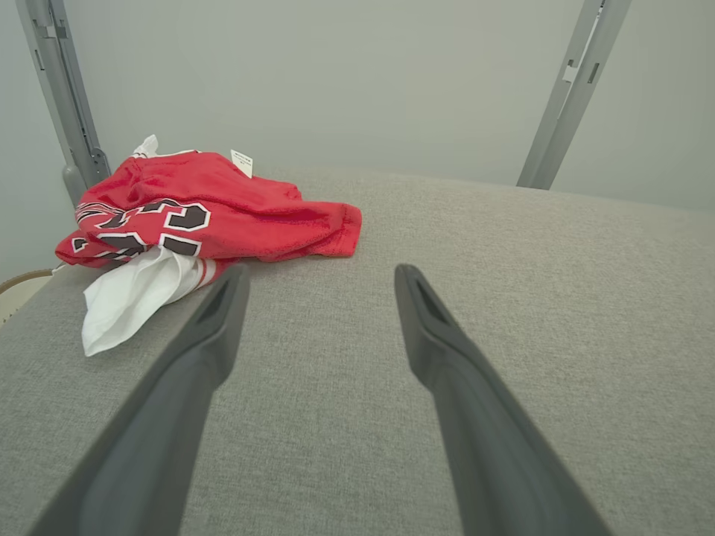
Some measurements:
If I'm looking through this camera, how far away is the surface at (18, 266) in cm? Return JSON. Answer: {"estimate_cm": 55.4}
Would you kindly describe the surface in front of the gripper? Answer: It is a flat grey surface with a fine, fabric-like texture.
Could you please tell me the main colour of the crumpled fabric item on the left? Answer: It is mainly bright red.
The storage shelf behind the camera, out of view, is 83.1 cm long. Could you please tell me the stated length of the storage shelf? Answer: 83.1 cm
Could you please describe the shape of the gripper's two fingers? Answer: They are long and tapered, narrowing to rounded tips.
